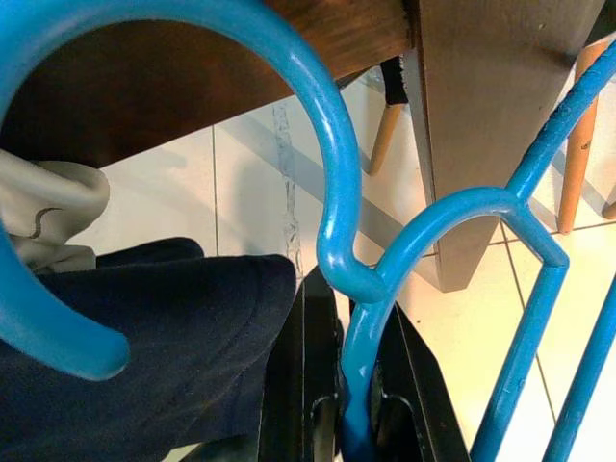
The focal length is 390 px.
Need the closer of the tiled floor seen at <462, 318> and the point at <230, 69> to the camera.
=> The point at <230, 69>
Is the camera more than 0.032 meters away from the point at <313, 380>? Write 1 for yes and 0 for no.
=> 1
Estimate depth: the point at <261, 47>. Answer in meters. Roughly is fine.
=> 0.06 meters
Distance of the point at <596, 178> from the lens, in meters? Roughly is fine.
=> 0.76 meters
How much farther off is the point at <577, 410> than the point at <86, 344>, in meters? Roughly is fine.
=> 0.04 meters
Looking at this photo, what's the depth of the point at <302, 339>, in meters? Roughly is fine.
=> 0.07 meters
